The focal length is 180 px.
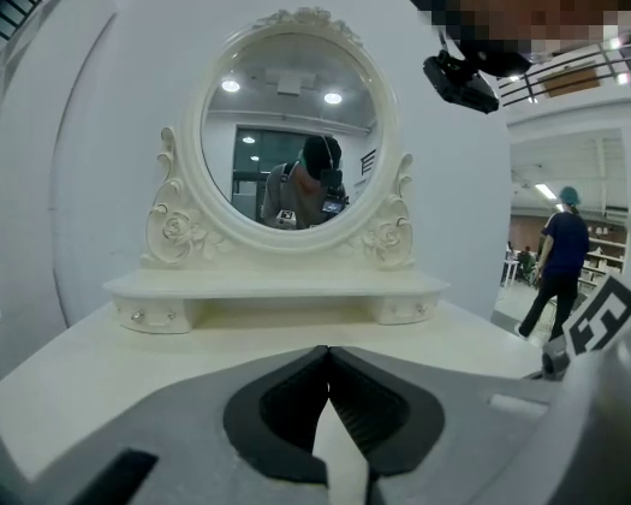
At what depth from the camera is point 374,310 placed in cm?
38.5

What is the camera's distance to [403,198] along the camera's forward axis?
1.448 feet

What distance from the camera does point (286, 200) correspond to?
17.22 inches

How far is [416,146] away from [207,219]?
595mm

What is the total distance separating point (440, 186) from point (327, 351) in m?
0.633

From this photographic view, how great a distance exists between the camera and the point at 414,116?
1.397ft

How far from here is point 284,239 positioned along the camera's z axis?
39.3 centimetres

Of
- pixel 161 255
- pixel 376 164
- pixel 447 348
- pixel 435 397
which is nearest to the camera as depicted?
pixel 435 397

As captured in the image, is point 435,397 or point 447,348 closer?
point 435,397

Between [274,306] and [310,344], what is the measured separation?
0.151m

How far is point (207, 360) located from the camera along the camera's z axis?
23.5 centimetres

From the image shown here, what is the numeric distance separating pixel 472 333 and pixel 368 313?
252 millimetres

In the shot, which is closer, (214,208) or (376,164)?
(214,208)

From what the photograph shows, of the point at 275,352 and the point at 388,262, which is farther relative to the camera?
the point at 388,262

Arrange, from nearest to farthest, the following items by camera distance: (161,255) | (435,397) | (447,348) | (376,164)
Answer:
(435,397) → (447,348) → (161,255) → (376,164)

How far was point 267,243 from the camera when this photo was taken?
38.9cm

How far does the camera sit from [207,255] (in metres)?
0.377

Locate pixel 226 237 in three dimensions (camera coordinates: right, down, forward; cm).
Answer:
(-19.6, -3.4, 37.9)

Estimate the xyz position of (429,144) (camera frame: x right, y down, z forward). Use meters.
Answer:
(0.353, -0.343, 0.459)

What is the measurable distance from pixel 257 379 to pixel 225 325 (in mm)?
325

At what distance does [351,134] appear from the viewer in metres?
0.436

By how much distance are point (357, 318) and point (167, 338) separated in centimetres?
39.1

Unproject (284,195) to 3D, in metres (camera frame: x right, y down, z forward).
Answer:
(-0.078, -0.141, 0.435)
